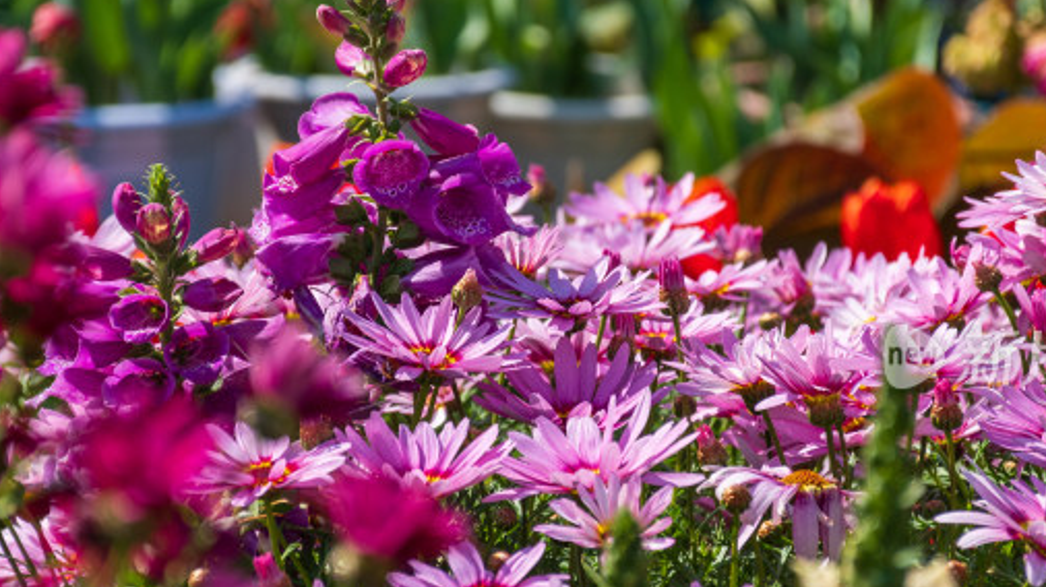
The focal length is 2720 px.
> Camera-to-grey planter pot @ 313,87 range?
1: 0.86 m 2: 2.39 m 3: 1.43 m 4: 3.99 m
2
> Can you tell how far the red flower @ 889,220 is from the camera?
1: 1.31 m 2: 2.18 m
1
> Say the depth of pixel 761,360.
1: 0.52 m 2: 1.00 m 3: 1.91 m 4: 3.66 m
2
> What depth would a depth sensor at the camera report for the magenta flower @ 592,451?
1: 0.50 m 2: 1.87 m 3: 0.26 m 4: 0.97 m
4
